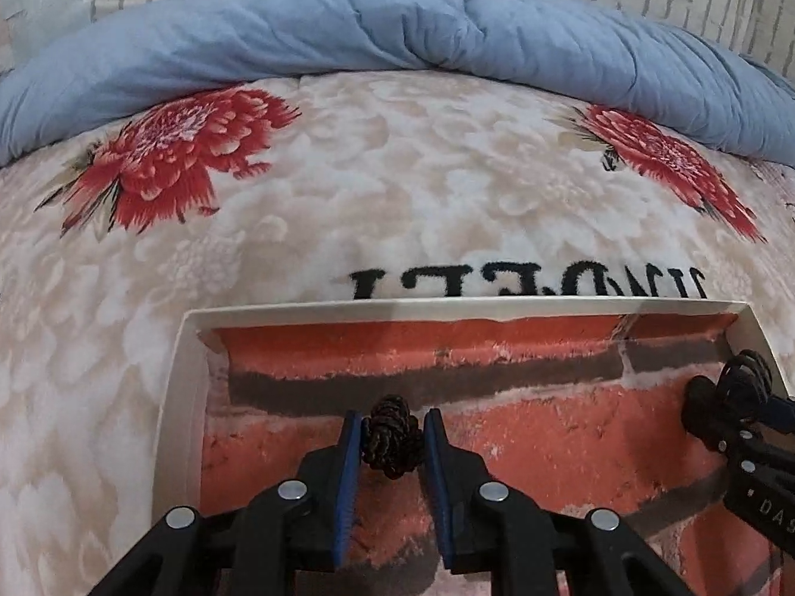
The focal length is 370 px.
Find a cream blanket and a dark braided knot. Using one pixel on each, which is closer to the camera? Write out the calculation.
Cream blanket: pixel (393, 201), depth ≈ 22.2 cm
Dark braided knot: pixel (390, 442), depth ≈ 11.8 cm
Depths: 11.8 < 22.2
Answer: dark braided knot
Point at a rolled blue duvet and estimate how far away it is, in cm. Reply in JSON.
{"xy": [393, 41], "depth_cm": 33.4}
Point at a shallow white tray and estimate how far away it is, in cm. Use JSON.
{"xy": [177, 404], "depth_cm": 11.6}
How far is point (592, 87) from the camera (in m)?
0.360
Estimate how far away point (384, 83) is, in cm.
34.4
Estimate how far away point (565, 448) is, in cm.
14.1
